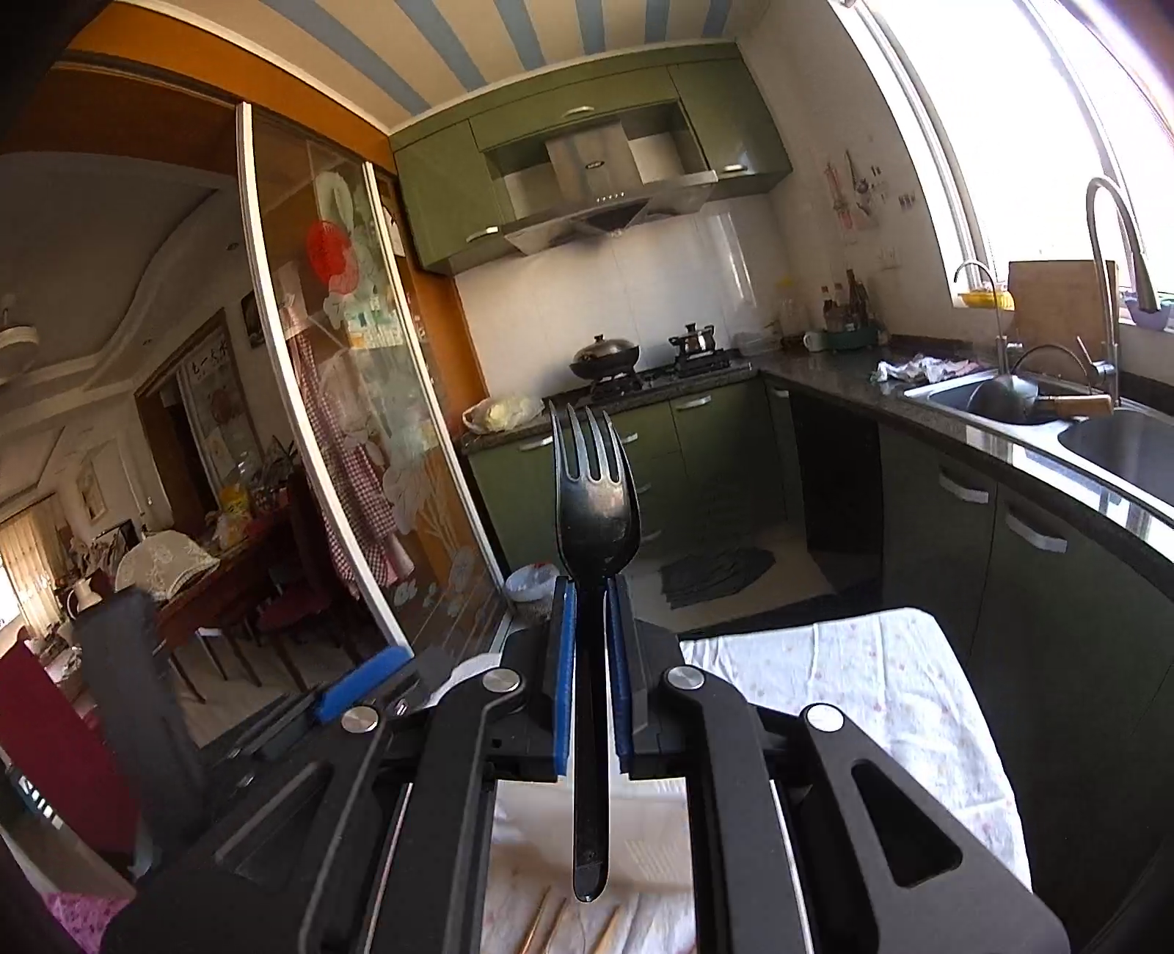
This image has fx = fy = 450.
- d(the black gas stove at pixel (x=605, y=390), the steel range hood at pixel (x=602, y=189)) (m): 0.931
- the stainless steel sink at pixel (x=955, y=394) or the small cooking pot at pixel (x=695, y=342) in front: stainless steel sink
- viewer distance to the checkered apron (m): 1.205
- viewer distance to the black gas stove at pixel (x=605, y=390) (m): 1.987
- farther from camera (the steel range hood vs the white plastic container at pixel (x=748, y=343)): white plastic container
